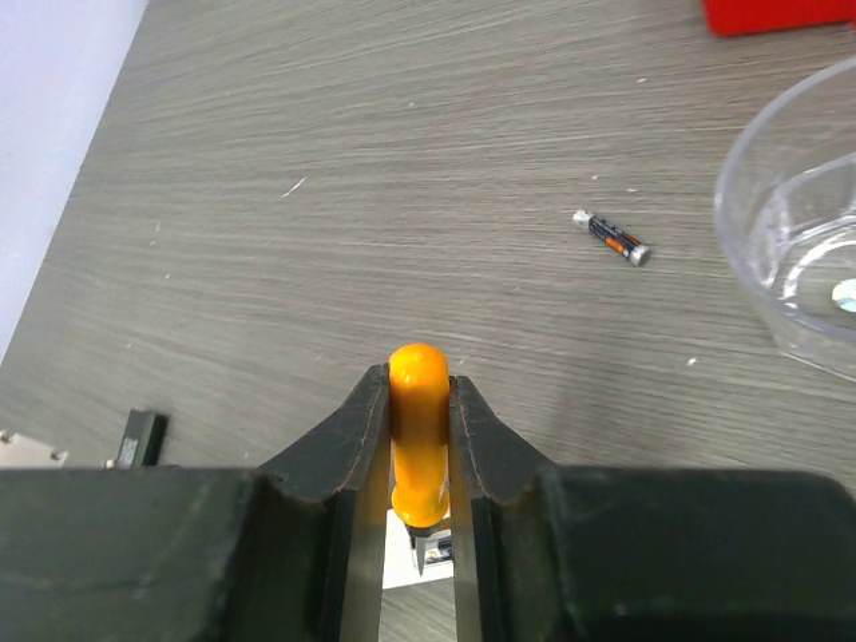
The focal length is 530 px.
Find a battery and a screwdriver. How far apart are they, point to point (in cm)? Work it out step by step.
Battery: at (617, 240), depth: about 25.3 cm
Screwdriver: at (417, 364), depth: about 13.0 cm
Difference across the image: about 10.6 cm
Depth difference = 25.3 - 13.0 = 12.3 cm
Distance = sqrt(difference across the image^2 + depth difference^2) = sqrt(10.6^2 + 12.3^2) = 16.2 cm
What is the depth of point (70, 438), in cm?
48.3
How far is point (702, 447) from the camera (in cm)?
21.3
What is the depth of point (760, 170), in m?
0.162
